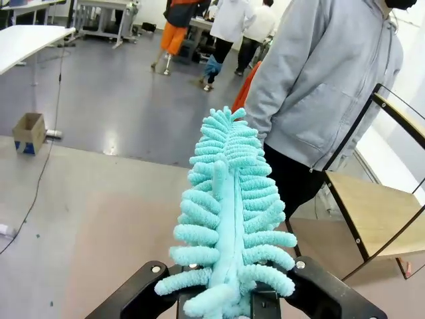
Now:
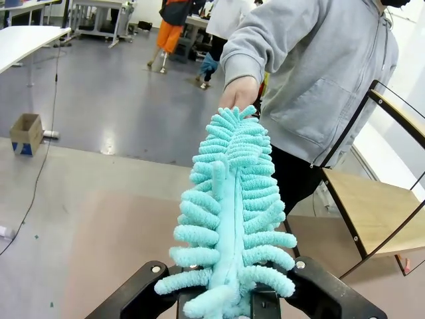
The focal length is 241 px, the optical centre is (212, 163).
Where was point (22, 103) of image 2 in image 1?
[26, 102]
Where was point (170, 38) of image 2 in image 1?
[175, 40]
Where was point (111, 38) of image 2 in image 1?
[115, 39]
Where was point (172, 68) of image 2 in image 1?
[175, 70]
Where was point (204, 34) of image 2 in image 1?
[208, 37]
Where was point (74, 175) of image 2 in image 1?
[76, 175]
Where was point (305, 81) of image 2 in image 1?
[307, 85]
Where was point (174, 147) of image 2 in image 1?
[177, 149]
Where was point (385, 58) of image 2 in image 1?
[388, 62]
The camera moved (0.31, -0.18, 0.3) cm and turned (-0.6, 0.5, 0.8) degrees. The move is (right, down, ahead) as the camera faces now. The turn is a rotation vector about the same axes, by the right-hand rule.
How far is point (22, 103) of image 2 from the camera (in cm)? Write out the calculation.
In image 1: (26, 102)
Lens distortion: too large to triangulate
Depth ~ 186.7 cm
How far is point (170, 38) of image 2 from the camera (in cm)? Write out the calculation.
In image 1: (175, 40)
Lens distortion: too large to triangulate
Depth ~ 326.1 cm
